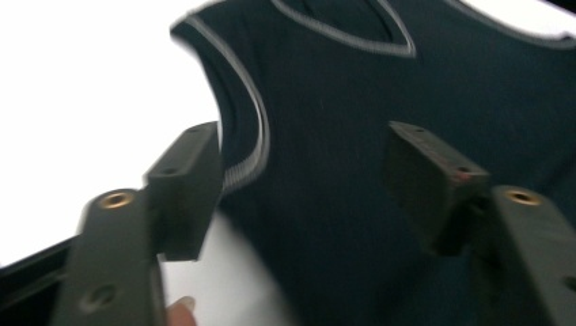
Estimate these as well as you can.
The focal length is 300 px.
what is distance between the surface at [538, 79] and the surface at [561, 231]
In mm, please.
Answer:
About 338 millimetres apart.
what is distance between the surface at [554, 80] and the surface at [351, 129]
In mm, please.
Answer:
About 262 millimetres apart.
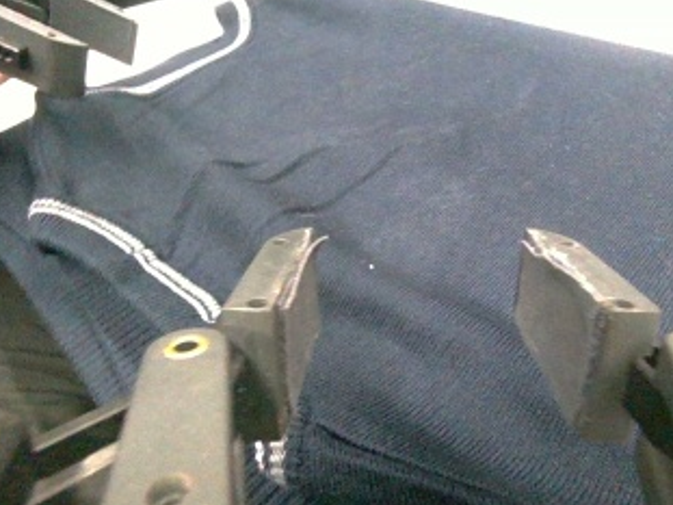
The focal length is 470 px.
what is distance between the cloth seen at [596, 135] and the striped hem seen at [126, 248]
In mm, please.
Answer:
About 230 millimetres apart.
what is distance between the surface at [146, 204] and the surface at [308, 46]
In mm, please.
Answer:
About 193 millimetres apart.
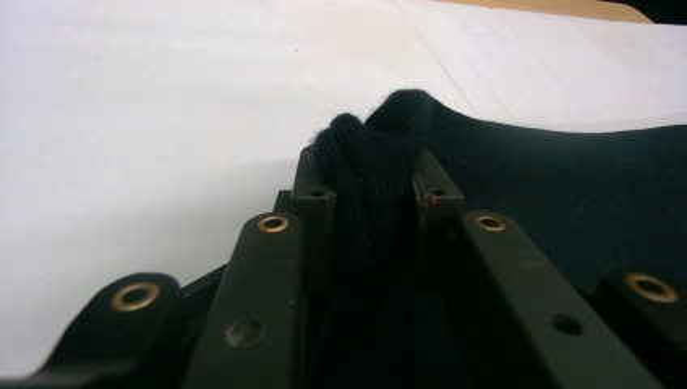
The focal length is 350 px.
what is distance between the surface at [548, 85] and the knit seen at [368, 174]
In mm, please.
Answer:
About 277 millimetres apart.
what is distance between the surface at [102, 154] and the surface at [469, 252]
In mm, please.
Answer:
About 149 millimetres apart.
